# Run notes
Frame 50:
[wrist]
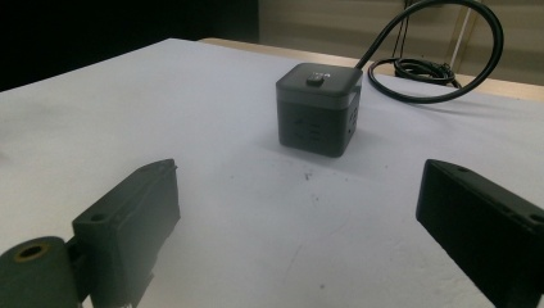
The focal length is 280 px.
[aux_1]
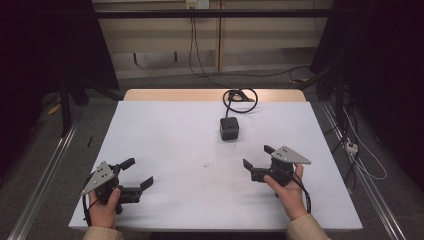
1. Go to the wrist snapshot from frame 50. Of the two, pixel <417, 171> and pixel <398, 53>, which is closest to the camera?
pixel <417, 171>
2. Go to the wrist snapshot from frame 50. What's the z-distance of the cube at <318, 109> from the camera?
0.211 m
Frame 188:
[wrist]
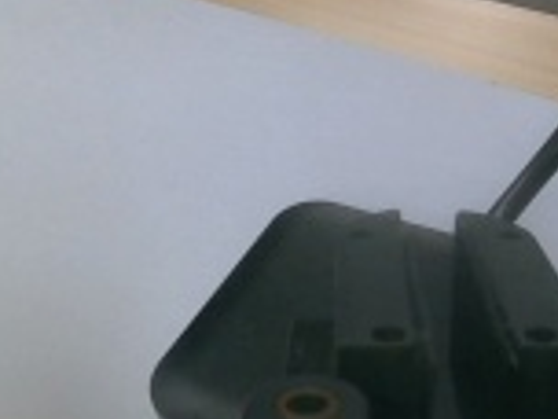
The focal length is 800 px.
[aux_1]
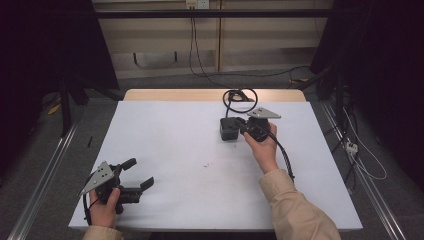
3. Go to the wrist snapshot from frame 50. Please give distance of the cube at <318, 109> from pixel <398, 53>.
1.359 m
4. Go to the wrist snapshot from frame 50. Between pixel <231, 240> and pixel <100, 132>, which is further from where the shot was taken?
pixel <100, 132>
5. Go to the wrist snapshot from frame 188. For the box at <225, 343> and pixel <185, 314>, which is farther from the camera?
pixel <185, 314>
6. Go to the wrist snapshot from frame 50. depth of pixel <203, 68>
0.425 m
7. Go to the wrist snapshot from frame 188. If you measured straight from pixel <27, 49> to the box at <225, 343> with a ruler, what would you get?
0.251 m
